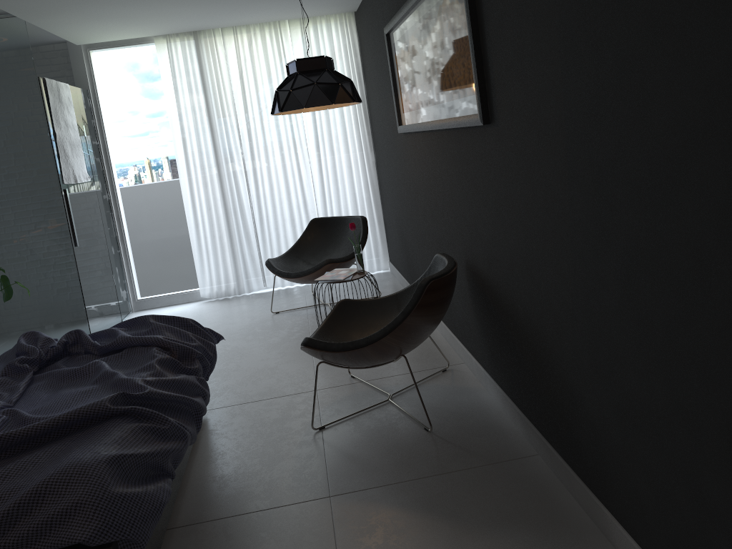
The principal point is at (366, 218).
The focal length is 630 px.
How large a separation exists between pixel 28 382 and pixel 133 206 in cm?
348

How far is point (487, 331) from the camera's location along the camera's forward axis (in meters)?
3.06

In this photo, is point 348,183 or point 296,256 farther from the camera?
point 348,183

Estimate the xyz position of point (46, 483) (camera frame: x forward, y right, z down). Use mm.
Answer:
(1834, -927, 771)

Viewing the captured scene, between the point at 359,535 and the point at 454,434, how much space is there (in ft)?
2.46

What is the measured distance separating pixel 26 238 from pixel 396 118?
2.87 meters

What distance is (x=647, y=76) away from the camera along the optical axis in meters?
1.41

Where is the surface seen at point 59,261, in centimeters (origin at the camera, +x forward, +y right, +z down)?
(474, -230, 32)

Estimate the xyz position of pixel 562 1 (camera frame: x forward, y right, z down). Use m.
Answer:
(1.76, 0.55, -0.60)

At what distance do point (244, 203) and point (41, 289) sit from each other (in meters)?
1.92

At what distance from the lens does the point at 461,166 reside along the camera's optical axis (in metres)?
3.06

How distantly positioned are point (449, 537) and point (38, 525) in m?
1.26

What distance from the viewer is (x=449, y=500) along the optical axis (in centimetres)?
233

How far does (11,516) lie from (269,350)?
2552 millimetres

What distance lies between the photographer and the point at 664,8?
51.8 inches

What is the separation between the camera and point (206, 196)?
5.89 metres

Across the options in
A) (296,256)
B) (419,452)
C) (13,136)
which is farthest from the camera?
(296,256)

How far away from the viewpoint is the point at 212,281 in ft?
19.8

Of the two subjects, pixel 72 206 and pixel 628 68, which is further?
pixel 72 206

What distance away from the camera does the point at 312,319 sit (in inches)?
193

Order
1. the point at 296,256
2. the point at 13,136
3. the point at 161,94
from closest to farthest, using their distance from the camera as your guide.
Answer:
the point at 13,136
the point at 296,256
the point at 161,94

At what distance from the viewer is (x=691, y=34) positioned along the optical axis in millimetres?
1242

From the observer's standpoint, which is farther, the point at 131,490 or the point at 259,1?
the point at 259,1
